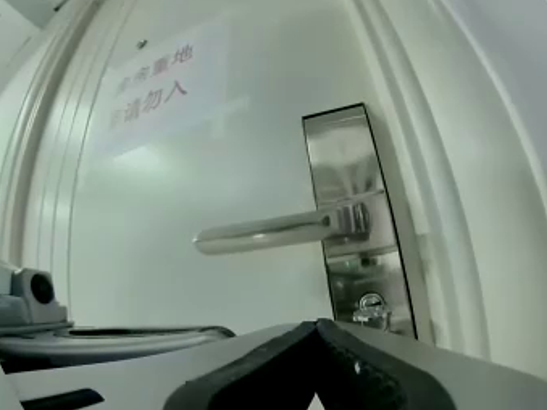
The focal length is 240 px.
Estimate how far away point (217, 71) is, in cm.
31.5
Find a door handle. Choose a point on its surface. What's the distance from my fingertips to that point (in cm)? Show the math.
Where the fingertips would meet: at (294, 318), depth ≈ 10.7 cm
Door handle: at (346, 220), depth ≈ 16.3 cm
Forward = object depth − fingertip depth = 16.3 − 10.7 = 5.6 cm
Right of the fingertips ≈ 3.2 cm
Down from the fingertips ≈ -4.2 cm
Total distance = √(forward² + right² + down²) = √(5.6² + 3.2² + (-4.2)²) = 7.7 cm
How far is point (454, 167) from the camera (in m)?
0.180
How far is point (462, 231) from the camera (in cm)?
17.0
